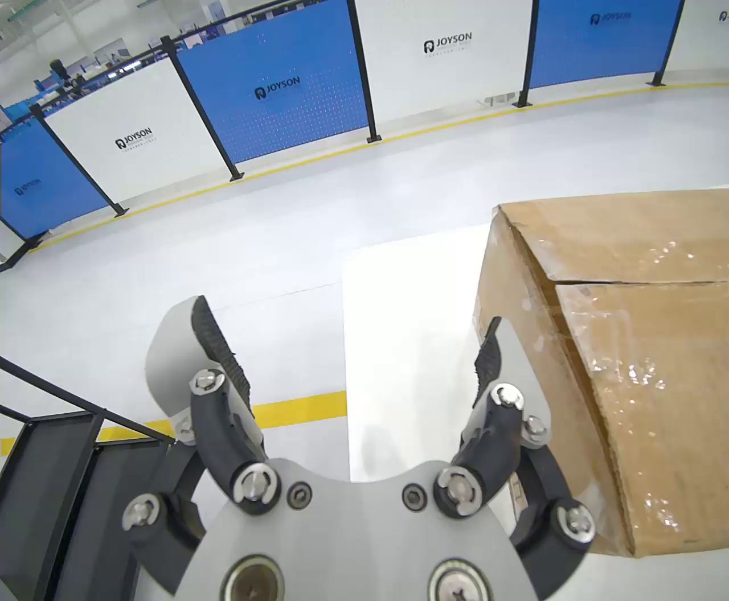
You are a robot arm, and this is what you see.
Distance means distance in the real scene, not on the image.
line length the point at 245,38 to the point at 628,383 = 292.9 cm
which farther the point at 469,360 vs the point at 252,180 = the point at 252,180
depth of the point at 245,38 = 193.9 cm
